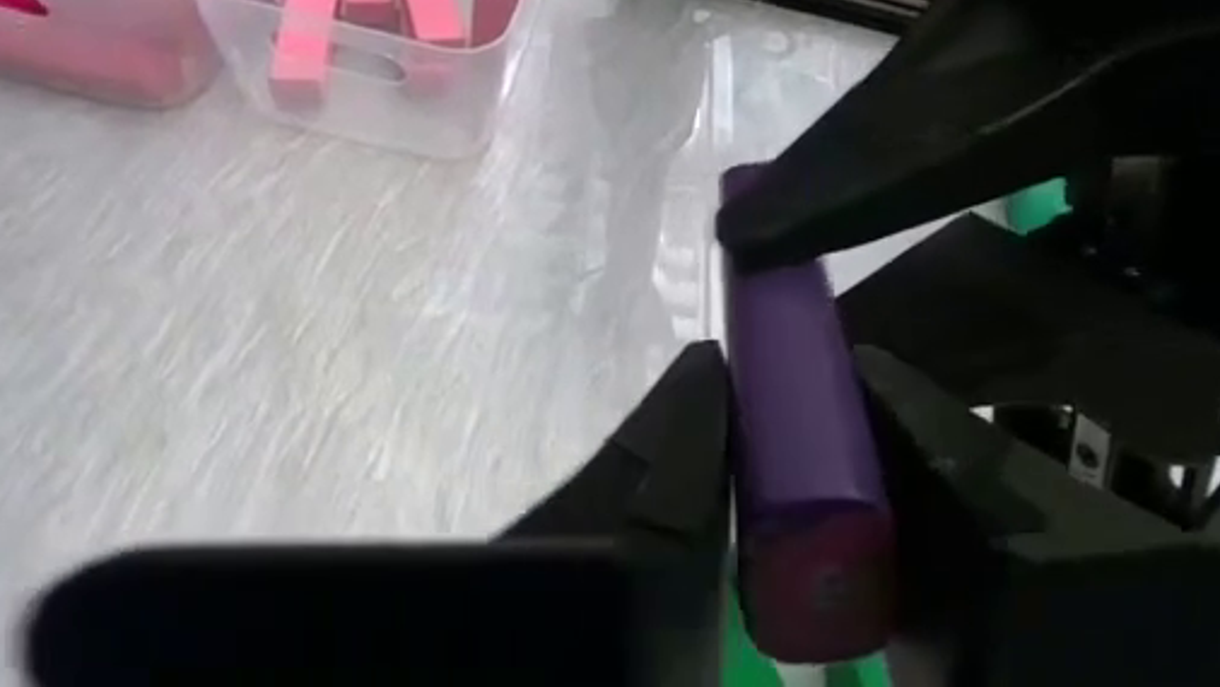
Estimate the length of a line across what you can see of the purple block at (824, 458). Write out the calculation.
True size: about 1.4 cm
Endpoints: (738, 463), (876, 456)
Size in the image = sqrt((876 - 738)^2 + (463 - 456)^2) = 138 px
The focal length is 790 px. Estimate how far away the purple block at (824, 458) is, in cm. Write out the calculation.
Depth = focal length * true size / size in the image = 790 * 1.4 / 138 = 8.0 cm
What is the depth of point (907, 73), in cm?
12.4
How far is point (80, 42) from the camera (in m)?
0.342
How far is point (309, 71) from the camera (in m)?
0.363
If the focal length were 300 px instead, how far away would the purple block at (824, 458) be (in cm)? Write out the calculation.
Depth = focal length * true size / size in the image = 300 * 1.4 / 138 = 3.0 cm
